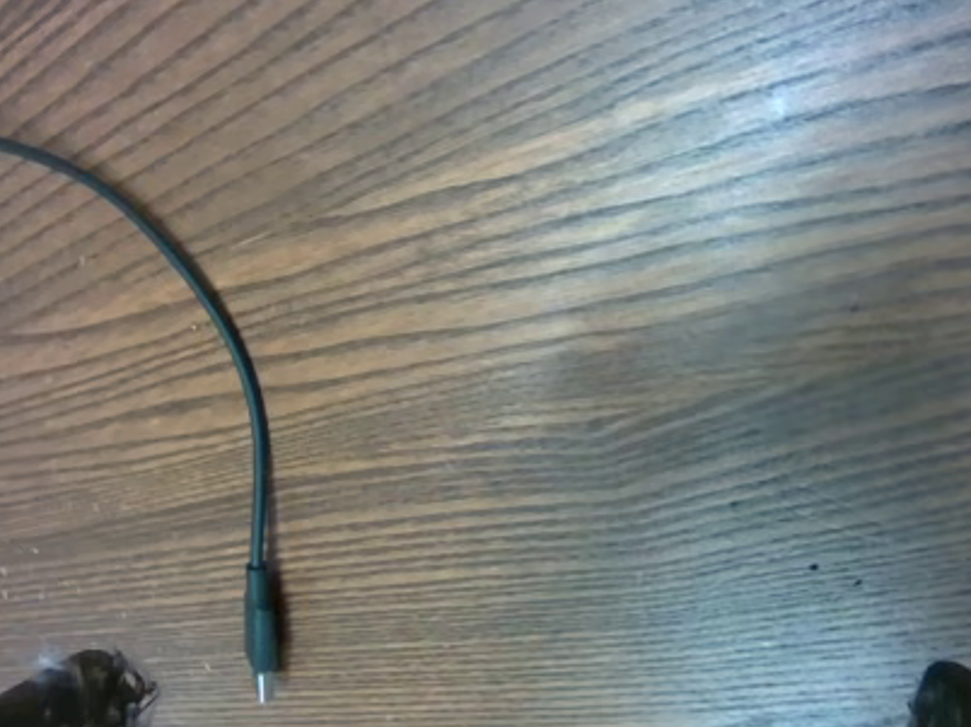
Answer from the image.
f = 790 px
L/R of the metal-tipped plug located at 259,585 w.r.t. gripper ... left
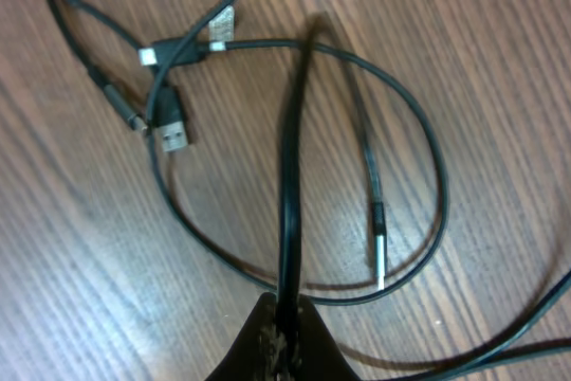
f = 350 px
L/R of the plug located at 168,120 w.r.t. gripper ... left
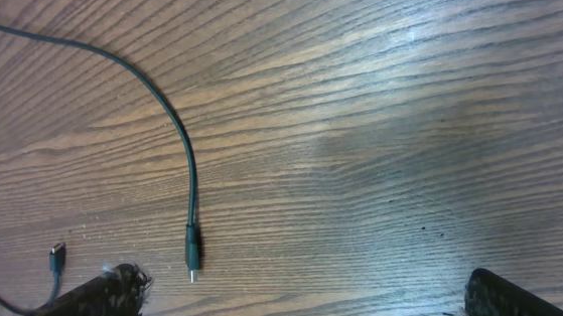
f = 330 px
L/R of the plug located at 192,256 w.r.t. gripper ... left
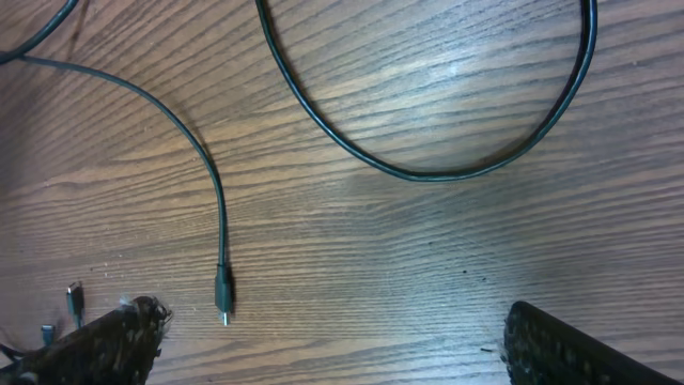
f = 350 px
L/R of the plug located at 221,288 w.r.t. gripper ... left
